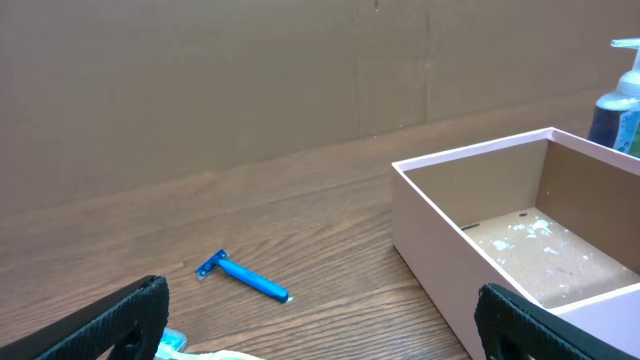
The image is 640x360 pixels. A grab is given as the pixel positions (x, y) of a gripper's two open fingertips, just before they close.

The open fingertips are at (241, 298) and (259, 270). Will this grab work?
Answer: Yes

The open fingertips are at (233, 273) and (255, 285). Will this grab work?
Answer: No

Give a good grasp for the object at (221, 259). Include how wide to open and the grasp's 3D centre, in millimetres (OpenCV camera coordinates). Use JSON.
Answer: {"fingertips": [[233, 292], [253, 267]], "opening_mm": 36, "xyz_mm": [-82, 104, 342]}

